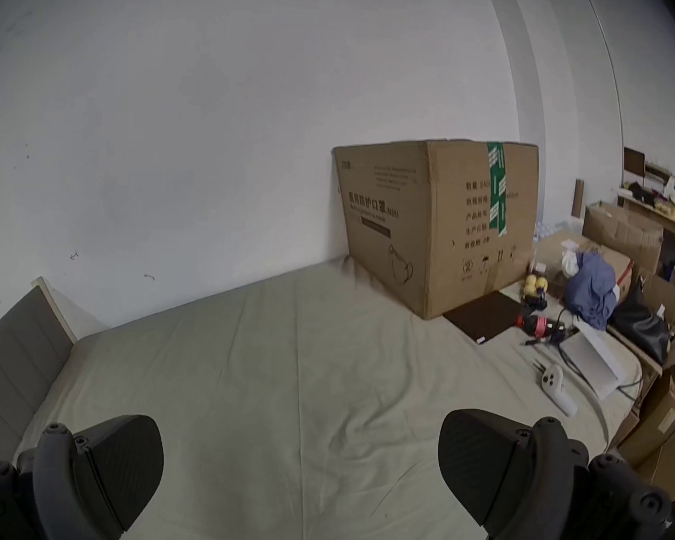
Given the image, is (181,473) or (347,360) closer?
(181,473)

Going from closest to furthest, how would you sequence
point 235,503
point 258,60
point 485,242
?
point 235,503 → point 485,242 → point 258,60

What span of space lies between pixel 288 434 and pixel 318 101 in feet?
3.82

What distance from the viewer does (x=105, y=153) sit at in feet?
2.26

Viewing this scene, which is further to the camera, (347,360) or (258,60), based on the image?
(258,60)

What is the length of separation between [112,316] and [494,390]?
1.50 m

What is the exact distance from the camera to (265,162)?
983mm

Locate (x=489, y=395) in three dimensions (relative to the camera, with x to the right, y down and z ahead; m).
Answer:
(0.351, 0.270, 0.479)

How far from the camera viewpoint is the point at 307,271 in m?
1.15

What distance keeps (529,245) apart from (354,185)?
72.0 cm

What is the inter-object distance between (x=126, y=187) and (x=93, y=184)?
16.8 cm

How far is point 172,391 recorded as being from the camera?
57.2 cm

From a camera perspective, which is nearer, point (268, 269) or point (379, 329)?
point (379, 329)

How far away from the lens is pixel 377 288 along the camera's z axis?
0.95m

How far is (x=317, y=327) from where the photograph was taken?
783mm

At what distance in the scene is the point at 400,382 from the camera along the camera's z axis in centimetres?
56.0

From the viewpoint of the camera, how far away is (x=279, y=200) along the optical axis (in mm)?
1064

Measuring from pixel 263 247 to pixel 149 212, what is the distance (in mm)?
522

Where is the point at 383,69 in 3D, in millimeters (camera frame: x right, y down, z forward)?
(240, -929, 983)

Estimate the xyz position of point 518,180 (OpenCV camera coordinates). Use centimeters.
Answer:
(58.4, -29.1, 68.4)

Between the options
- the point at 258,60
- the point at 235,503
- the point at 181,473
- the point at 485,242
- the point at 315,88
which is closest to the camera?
the point at 235,503

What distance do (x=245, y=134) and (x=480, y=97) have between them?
4.424 ft

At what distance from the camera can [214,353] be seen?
0.71 meters
